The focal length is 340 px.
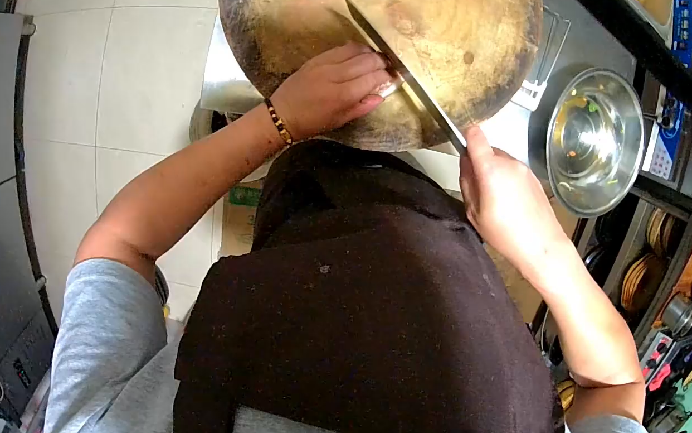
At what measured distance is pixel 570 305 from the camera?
0.796 feet

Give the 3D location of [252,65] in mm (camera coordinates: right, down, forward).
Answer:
(-109, -171, 353)

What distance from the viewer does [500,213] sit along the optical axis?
0.25 m

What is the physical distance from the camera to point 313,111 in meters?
0.33

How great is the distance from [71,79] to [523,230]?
62.09 inches

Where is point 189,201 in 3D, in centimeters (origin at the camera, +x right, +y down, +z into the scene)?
(-15.2, -1.4, 30.7)

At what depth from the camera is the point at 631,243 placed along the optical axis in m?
1.07

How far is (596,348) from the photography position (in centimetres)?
23.9

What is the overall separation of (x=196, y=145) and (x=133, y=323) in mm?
174

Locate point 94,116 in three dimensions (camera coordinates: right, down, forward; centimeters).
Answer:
(-103.3, -40.3, 106.9)

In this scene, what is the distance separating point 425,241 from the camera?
25.3 centimetres

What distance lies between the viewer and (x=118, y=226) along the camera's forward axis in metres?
0.26

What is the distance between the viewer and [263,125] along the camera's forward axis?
32.7cm

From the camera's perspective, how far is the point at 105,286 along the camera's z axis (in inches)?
8.42
